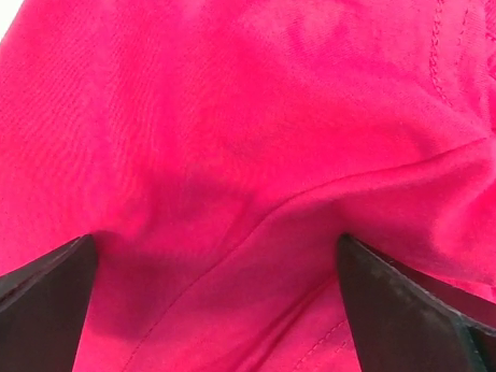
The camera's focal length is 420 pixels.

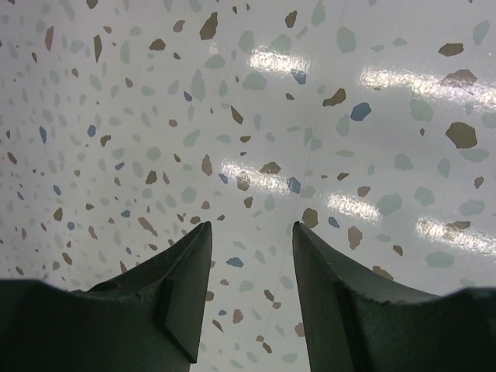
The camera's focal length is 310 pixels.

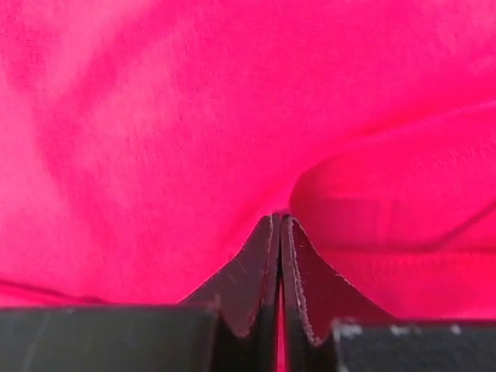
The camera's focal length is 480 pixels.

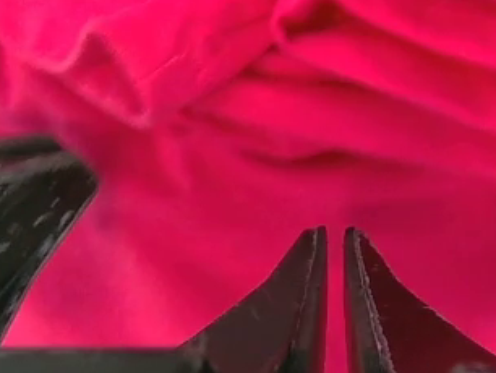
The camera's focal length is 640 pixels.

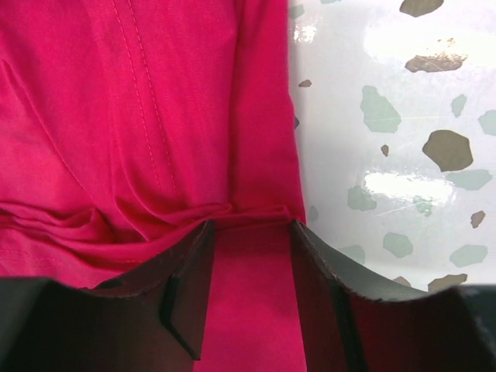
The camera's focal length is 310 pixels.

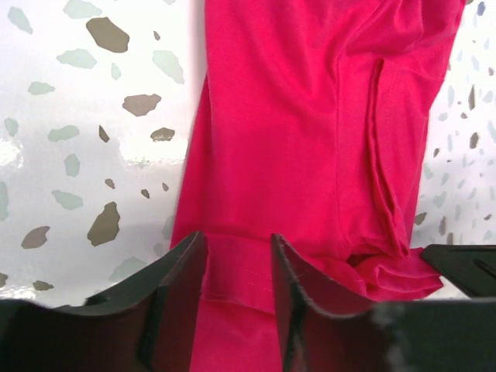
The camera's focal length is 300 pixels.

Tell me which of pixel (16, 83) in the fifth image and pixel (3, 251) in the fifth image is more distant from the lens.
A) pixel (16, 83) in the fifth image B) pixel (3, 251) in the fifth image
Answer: B) pixel (3, 251) in the fifth image
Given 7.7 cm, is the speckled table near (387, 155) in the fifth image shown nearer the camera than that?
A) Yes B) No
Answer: B) No
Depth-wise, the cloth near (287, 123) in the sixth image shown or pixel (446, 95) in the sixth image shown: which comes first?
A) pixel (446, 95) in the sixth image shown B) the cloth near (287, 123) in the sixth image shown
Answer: B) the cloth near (287, 123) in the sixth image shown
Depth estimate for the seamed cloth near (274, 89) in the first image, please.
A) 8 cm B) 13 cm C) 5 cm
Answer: B) 13 cm
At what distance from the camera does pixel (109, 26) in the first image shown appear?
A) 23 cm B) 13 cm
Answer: B) 13 cm
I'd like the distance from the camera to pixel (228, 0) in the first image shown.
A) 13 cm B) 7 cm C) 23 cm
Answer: A) 13 cm
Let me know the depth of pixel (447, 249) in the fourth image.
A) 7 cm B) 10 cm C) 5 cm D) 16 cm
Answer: D) 16 cm
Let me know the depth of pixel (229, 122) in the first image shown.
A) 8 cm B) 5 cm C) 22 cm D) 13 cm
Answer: D) 13 cm
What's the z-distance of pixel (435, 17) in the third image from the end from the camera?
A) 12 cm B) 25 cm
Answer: A) 12 cm
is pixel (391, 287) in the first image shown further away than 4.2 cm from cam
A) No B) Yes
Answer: B) Yes
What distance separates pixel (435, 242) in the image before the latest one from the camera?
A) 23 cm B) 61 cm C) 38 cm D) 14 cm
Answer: D) 14 cm
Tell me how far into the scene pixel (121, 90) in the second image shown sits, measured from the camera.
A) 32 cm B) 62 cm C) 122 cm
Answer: A) 32 cm
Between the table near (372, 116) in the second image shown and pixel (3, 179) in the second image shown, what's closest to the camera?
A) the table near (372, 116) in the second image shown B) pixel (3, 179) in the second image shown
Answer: A) the table near (372, 116) in the second image shown
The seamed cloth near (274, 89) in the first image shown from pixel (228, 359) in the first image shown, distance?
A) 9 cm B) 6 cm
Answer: A) 9 cm
